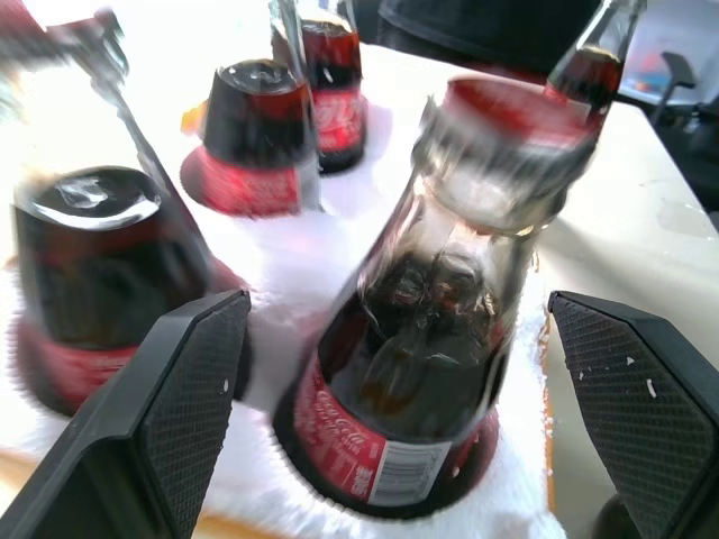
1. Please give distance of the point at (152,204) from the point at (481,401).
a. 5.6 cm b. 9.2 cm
b
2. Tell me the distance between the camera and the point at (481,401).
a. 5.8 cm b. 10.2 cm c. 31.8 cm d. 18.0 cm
b
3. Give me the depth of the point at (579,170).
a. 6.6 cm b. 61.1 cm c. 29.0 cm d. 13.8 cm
a
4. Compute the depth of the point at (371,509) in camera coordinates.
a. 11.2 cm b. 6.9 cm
a
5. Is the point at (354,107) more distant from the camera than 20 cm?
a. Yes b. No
a
